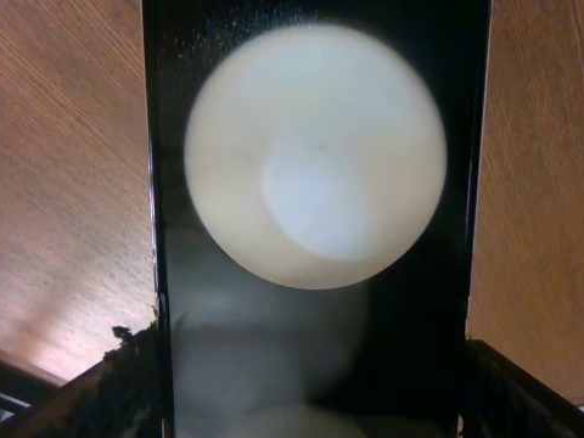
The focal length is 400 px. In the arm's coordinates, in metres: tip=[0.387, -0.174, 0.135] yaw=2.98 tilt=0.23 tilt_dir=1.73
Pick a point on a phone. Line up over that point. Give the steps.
Phone: pixel (338, 354)
Going straight down, the gripper lands at: (315, 359)
Offset right in the picture ~ 0.005 m
Offset up in the picture ~ 0.004 m
Picture right, in the arm's axes = (cos(yaw), sin(yaw)) = (cos(2.98), sin(2.98)) = (-0.987, 0.161)
Picture up, in the arm's axes = (-sin(yaw), cos(yaw)) = (-0.161, -0.987)
Move = offset right * picture right + offset up * picture up = 0.005 * (-0.987, 0.161) + 0.004 * (-0.161, -0.987) = (-0.006, -0.003) m
Target = tip + move = (0.387, -0.174) + (-0.006, -0.003) = (0.381, -0.177) m
Length of the move = sqrt((-0.006)**2 + (-0.003)**2) = 0.007 m
Already lined up (within 0.02 m)? 0.007 < 0.02, so yes
